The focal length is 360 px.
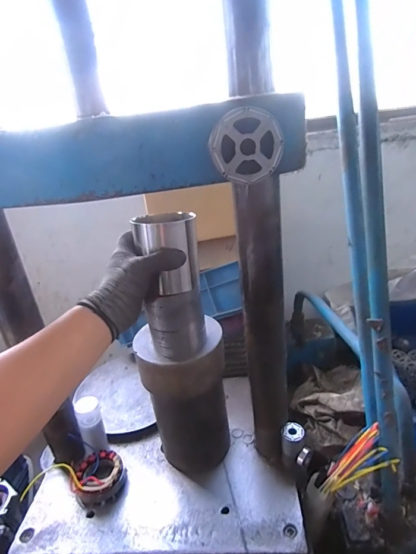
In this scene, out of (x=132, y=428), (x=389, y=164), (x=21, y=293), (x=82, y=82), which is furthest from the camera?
(x=389, y=164)

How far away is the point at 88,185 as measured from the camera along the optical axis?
410mm

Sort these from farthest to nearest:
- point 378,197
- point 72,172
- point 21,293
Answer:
point 21,293 > point 378,197 > point 72,172

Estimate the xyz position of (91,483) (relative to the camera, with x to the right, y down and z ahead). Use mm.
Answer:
(-197, 350, 613)

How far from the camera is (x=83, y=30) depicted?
427 millimetres

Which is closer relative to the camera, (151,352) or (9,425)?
(9,425)

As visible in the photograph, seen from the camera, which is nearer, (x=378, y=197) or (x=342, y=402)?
(x=378, y=197)

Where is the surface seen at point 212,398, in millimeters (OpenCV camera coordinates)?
(8, 206, 614)

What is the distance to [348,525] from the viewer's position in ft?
2.051

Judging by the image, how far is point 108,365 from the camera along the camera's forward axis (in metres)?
0.932

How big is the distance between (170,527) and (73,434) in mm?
235

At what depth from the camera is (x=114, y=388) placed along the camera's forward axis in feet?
2.803

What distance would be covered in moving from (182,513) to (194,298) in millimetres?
363

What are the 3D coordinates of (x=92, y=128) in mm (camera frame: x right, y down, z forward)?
(-124, -159, 389)

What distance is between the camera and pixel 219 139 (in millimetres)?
383

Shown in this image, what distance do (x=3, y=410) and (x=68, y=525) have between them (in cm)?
39.0

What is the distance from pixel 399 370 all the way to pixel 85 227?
102.7 cm

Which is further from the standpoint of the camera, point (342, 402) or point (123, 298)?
point (342, 402)

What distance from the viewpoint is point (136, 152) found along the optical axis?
15.85 inches

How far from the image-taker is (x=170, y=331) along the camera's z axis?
0.541 m

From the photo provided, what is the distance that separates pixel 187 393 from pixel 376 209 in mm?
386

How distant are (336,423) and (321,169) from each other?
2.238 feet

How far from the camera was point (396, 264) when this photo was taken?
113.8cm
